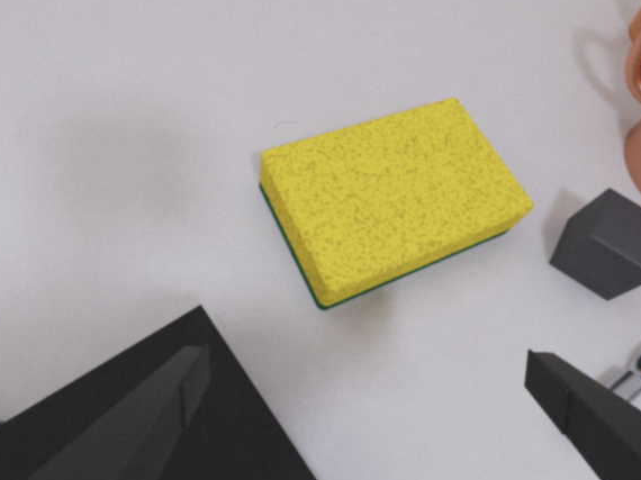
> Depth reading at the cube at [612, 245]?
20.6 cm.
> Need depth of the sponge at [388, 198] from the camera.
20.4 cm.
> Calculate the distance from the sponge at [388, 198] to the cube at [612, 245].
10.3 cm.
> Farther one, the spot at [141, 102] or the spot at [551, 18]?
The spot at [551, 18].
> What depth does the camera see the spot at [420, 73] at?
28.4 cm.
